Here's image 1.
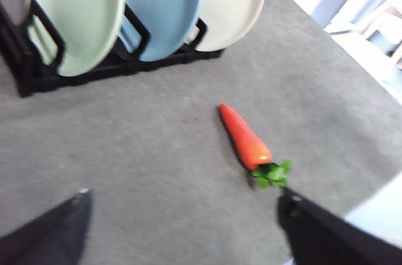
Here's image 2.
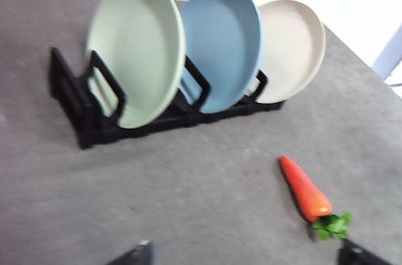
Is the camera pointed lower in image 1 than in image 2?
Yes.
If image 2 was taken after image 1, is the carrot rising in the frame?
No.
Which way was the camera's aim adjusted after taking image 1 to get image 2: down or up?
Up.
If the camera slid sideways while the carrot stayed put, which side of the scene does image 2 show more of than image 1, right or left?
Left.
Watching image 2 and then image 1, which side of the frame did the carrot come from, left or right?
Right.
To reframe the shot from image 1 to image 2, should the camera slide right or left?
Left.
